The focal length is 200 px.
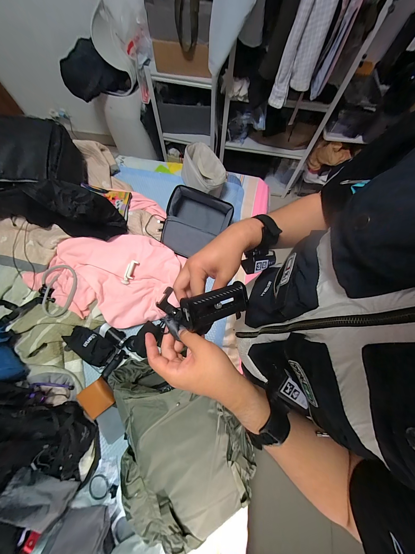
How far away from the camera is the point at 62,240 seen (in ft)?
2.706

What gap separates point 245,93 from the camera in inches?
43.12

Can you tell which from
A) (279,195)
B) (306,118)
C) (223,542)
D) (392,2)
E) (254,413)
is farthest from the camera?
(279,195)

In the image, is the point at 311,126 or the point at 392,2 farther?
the point at 311,126

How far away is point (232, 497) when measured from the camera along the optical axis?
1.919 feet

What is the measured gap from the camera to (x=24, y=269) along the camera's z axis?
851mm

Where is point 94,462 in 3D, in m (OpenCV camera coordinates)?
(-0.381, 0.626, 0.690)

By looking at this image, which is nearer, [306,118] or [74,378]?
[74,378]

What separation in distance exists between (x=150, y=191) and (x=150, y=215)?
19.3 cm

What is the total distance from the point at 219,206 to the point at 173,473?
0.908m

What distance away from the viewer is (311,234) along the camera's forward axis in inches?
12.67

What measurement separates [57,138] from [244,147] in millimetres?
1096

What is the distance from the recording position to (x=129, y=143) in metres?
1.614

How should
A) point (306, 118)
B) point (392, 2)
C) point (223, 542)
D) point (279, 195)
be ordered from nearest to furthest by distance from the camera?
point (223, 542) → point (392, 2) → point (306, 118) → point (279, 195)

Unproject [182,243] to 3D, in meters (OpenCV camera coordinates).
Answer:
(-0.103, -0.141, 0.860)

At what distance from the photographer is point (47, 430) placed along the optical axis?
2.115 ft

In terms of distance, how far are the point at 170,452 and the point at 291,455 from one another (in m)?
0.420

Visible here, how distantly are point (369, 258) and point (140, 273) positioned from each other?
0.780m

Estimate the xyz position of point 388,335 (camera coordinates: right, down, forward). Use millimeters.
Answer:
(162, 53, 183)

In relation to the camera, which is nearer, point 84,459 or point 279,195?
point 84,459

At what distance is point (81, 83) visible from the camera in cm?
119.6

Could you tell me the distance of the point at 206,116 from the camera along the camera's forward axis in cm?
138.0

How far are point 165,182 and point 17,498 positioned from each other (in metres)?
1.227
